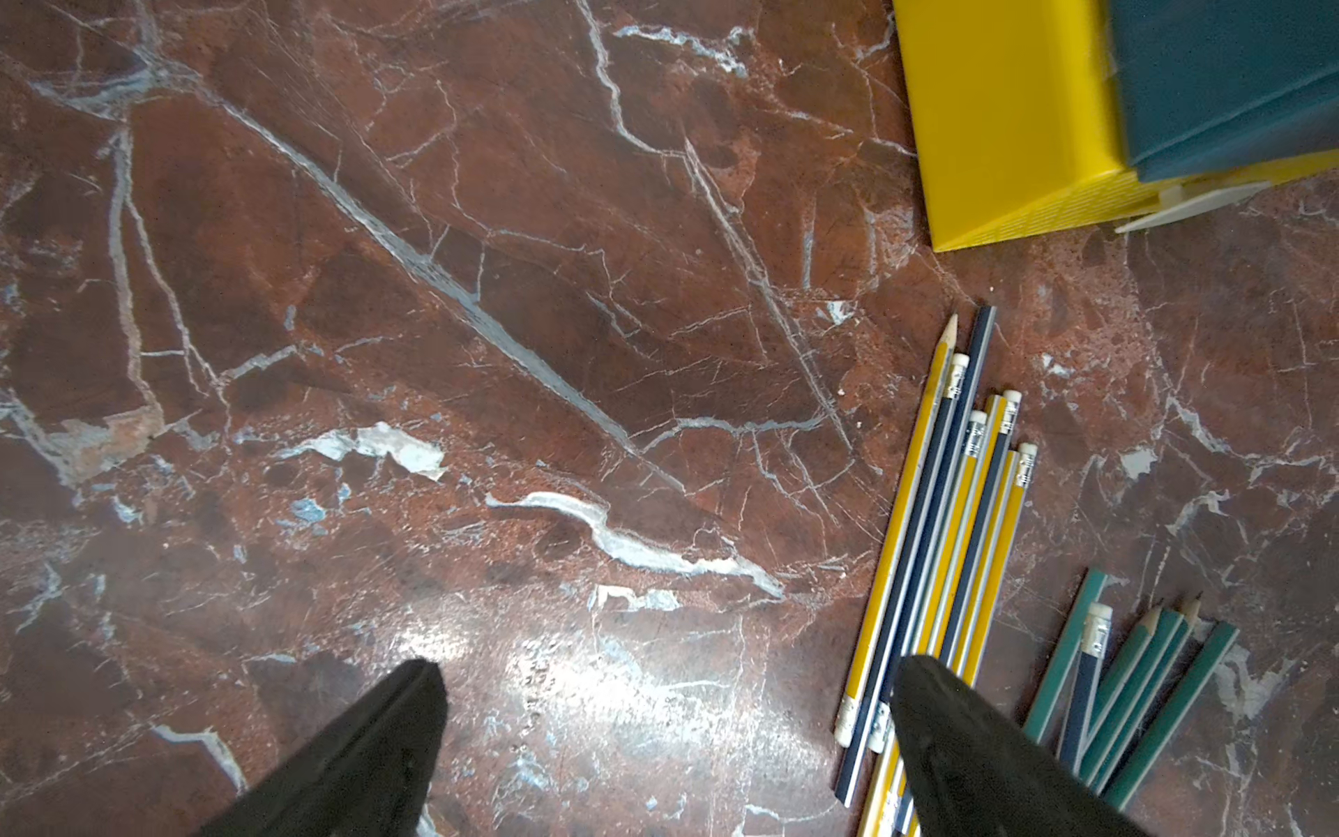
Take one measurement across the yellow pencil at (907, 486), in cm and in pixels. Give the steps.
Actual size: about 18.2 cm
Edge pixels: (840, 744), (953, 315)
Apparent size = sqrt((953 - 840)^2 + (744 - 315)^2) = 444 px
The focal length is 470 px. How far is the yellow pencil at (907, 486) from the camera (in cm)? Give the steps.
Distance = focal length * actual size / apparent size = 470 * 18.2 / 444 = 19.3 cm
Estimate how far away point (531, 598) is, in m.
0.182
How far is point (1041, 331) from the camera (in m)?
0.222
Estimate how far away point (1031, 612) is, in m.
0.221
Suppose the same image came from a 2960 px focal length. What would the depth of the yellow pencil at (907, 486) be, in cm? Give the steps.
Distance = focal length * actual size / apparent size = 2960 * 18.2 / 444 = 121.3 cm
